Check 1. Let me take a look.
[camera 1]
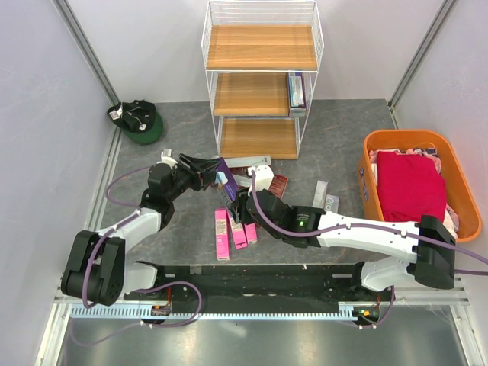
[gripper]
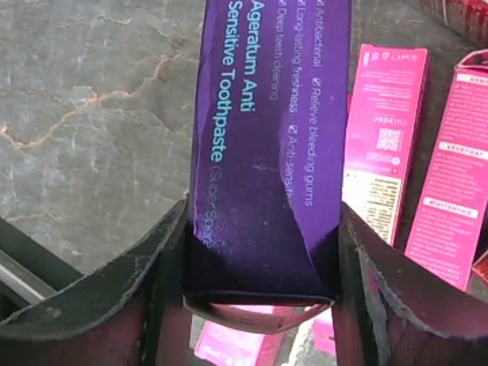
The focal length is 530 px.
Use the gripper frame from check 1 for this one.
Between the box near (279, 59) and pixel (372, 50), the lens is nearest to the box near (279, 59).
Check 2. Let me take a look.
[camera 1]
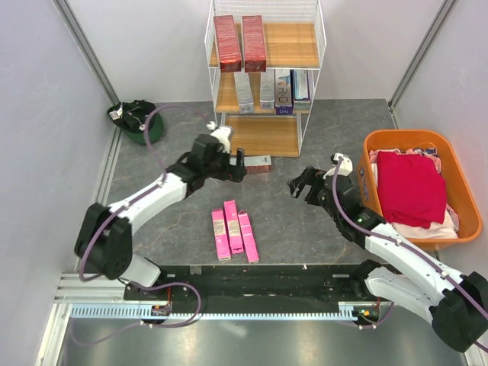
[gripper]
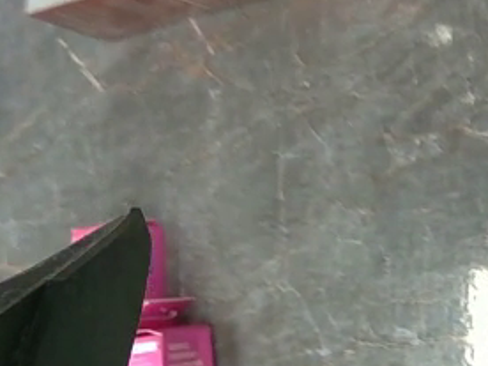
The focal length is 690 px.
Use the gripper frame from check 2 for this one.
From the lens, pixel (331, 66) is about 33.6 centimeters away.
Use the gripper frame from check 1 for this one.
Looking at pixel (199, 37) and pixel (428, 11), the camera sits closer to pixel (428, 11).
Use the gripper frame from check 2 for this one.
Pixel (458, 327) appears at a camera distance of 28.0 centimeters.
